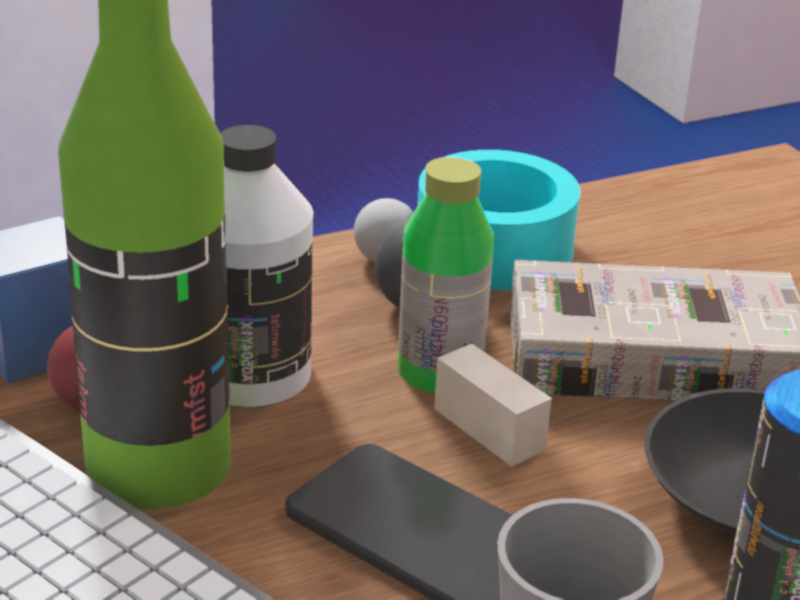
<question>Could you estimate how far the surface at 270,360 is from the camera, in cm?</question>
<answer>83.4</answer>
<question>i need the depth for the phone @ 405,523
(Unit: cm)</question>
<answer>75.3</answer>
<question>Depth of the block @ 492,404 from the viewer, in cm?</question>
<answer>80.6</answer>
